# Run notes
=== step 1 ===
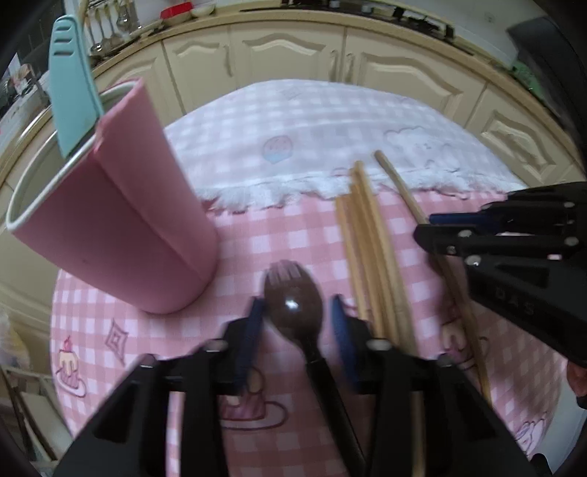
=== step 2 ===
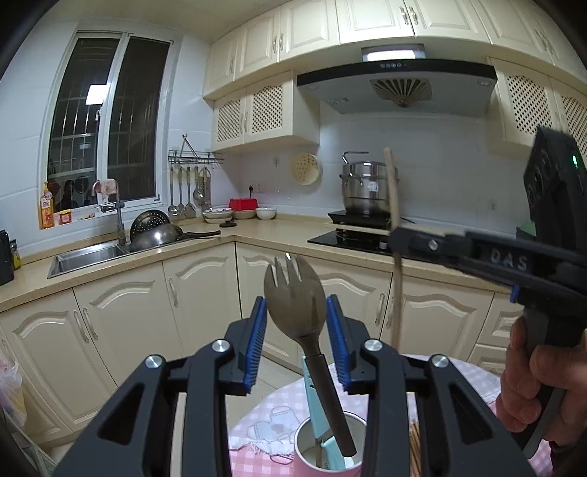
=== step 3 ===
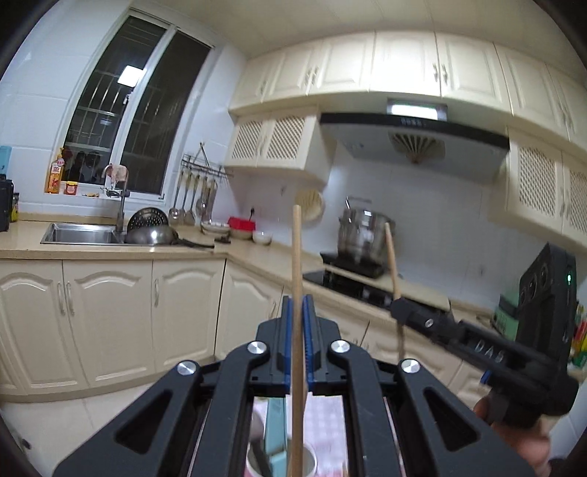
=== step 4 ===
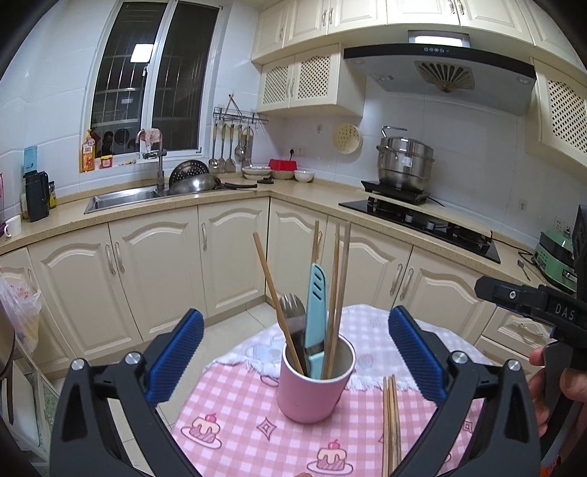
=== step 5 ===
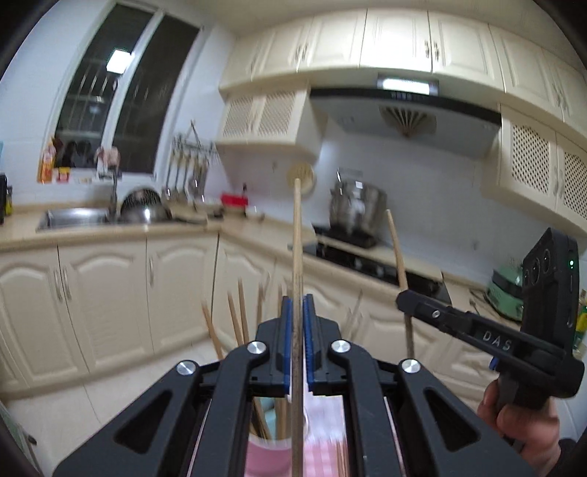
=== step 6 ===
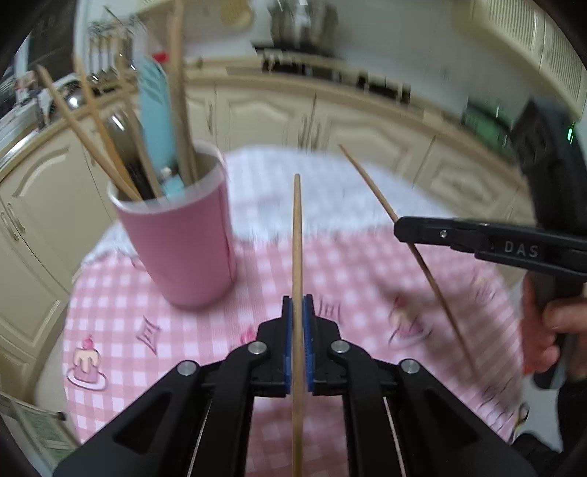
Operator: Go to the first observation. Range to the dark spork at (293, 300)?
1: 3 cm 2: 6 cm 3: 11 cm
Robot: 3
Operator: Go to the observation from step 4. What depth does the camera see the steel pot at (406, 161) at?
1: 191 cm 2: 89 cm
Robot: 2
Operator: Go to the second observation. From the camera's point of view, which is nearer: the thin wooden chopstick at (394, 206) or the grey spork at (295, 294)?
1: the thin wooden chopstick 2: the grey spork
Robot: 2
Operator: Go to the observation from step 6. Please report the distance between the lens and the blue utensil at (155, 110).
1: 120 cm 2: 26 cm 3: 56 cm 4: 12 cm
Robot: 4
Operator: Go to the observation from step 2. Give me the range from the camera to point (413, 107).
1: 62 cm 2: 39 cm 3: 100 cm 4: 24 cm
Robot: 3
